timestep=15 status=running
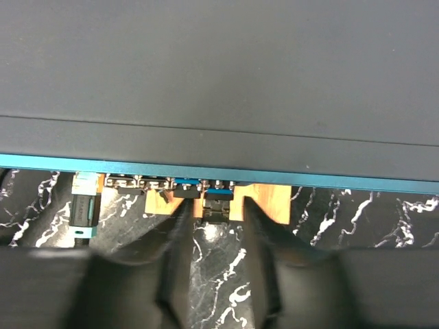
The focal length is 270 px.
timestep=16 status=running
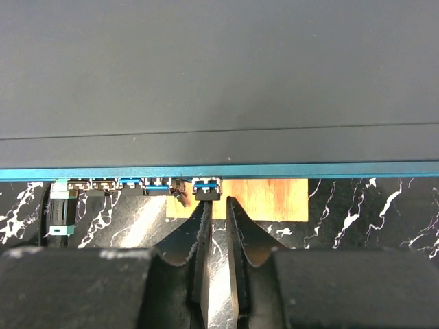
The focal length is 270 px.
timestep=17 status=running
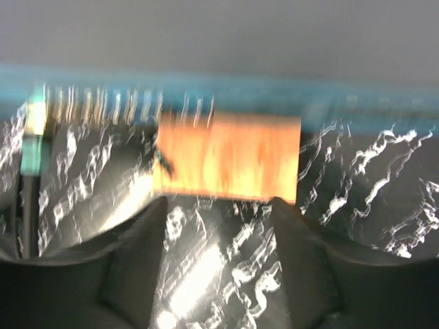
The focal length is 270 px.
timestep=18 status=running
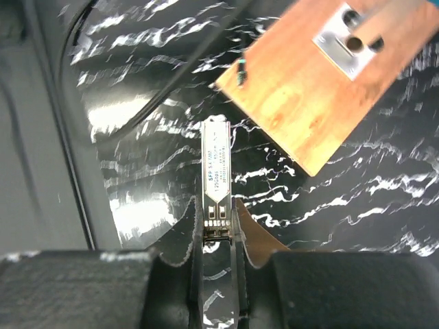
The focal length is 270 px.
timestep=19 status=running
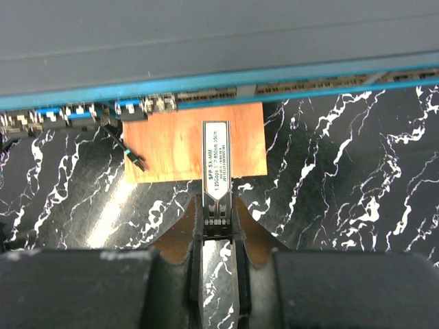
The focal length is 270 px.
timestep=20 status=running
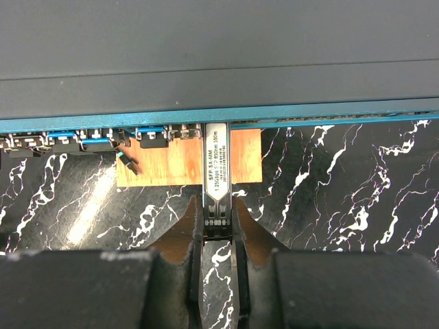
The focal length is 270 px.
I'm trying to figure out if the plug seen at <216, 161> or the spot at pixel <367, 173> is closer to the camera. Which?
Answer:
the plug seen at <216, 161>
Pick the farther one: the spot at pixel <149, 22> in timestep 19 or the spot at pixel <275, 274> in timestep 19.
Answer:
the spot at pixel <149, 22> in timestep 19
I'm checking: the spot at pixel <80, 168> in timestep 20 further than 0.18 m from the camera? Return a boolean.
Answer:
true
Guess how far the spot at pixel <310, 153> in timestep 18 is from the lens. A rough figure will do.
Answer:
0.44 m
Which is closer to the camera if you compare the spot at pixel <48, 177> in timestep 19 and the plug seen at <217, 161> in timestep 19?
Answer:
the plug seen at <217, 161> in timestep 19
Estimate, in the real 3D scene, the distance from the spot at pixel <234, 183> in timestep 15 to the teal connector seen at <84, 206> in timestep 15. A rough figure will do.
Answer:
0.07 m
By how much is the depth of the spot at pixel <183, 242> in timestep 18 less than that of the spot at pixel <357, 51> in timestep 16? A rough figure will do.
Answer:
0.03 m
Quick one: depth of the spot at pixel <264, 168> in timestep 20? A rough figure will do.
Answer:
0.43 m
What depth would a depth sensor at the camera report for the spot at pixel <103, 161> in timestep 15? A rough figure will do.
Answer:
0.11 m
